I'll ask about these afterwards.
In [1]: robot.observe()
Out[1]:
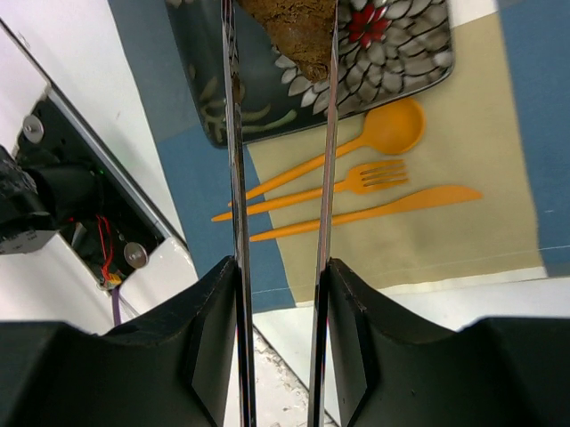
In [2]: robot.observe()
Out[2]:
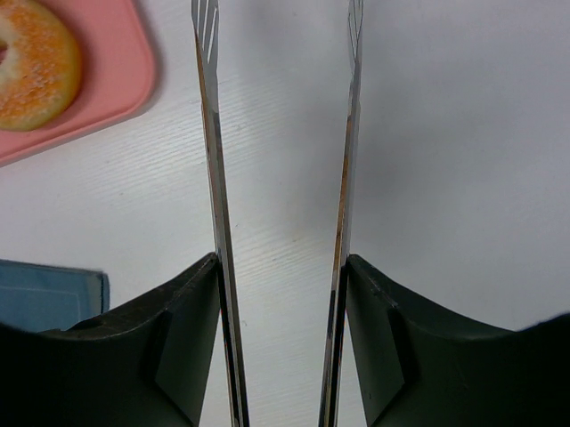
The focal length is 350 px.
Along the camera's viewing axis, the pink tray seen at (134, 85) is 244 mm out.
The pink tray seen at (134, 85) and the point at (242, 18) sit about 88 mm from each other.
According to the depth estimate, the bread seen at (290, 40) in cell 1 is 202 mm from the camera.
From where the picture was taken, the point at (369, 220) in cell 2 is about 265 mm away.
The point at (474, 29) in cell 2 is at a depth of 233 mm.
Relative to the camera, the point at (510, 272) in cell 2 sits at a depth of 272 mm.
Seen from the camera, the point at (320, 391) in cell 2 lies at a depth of 288 mm.
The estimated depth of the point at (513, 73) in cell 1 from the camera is 227 mm.
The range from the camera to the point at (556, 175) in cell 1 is 232 mm.
